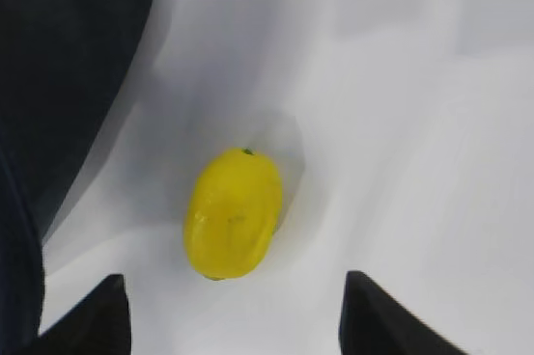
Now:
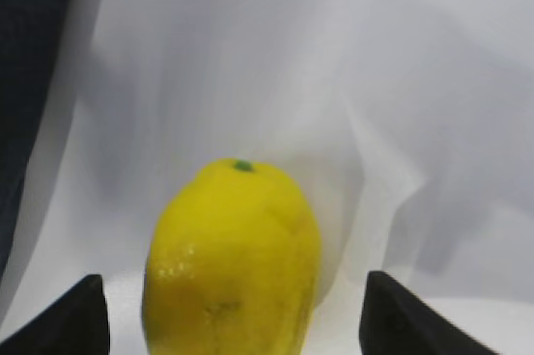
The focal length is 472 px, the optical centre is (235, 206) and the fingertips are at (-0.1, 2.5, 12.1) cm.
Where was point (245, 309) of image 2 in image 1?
[247, 221]
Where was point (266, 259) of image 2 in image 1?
[260, 198]
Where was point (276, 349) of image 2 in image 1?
[258, 244]
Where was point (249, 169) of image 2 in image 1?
[252, 153]
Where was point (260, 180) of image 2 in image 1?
[258, 160]
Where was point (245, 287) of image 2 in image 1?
[248, 210]
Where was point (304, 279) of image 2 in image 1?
[275, 210]
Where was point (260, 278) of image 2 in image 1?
[256, 207]
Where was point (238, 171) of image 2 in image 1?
[246, 154]
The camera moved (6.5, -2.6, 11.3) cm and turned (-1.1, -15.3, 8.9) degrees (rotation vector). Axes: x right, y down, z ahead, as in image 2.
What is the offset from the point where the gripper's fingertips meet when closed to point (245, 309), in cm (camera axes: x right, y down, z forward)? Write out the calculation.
Match in image 1: (247, 221)
Lens distortion: small
Corrected for the turn = (247, 221) rotated by (1.1, 15.3, -8.9) degrees = (378, 200)
Shift in x = 378 - 245 = 133 px
Pixels from centre = 378 - 235 = 143 px
Depth = (focal length * move right - pixels from centre * move ahead) / shift = (472 * 6.5 - 143 * 11.3) / 133 = (3068 - 1615.9) / 133 = 1452.1 / 133 = 10.9 cm
Right of the camera = (x - centre x) * depth / focal length = (245 - 235) * 10.9 / 472 = 0.2 cm
Down from the camera = (y - centre y) * depth / focal length = (309 - 206) * 10.9 / 472 = 2.4 cm
From the fingertips = (right, down, depth) - fingertips = (0.2, 2.4, 10.9) - (-0.1, 2.5, 12.1) = (0.3, -0.1, -1.2) cm
Would the fingertips close on that exact spot? yes
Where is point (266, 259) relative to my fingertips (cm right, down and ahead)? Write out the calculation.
Match in image 1: (260, 198)
Lens distortion: small
Corrected for the turn = (260, 198) rotated by (1.1, 15.3, -8.9) degrees = (389, 174)
Shift in x = 389 - 266 = 123 px
Pixels from centre = 389 - 235 = 154 px
Depth = (focal length * move right - pixels from centre * move ahead) / shift = (472 * 6.5 - 154 * 11.3) / 123 = (3068 - 1740.2) / 123 = 1327.8 / 123 = 10.8 cm
Right of the camera = (x - centre x) * depth / focal length = (266 - 235) * 10.8 / 472 = 0.7 cm
Down from the camera = (y - centre y) * depth / focal length = (259 - 206) * 10.8 / 472 = 1.2 cm
From the fingertips = (right, down, depth) - fingertips = (0.7, 1.2, 10.8) - (-0.1, 2.5, 12.1) = (0.8, -1.3, -1.3) cm
Would the fingertips close on that exact spot? maybe
